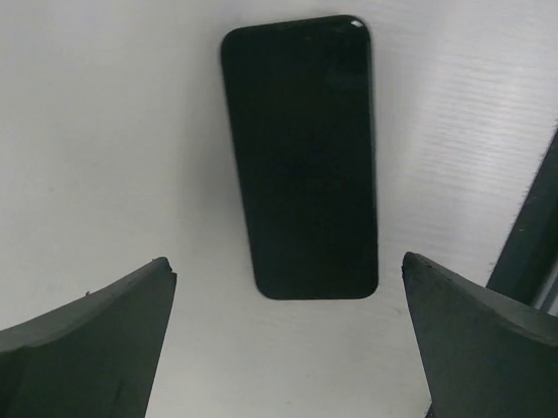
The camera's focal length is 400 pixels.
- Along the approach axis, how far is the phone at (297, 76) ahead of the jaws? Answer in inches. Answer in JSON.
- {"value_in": 3.5}
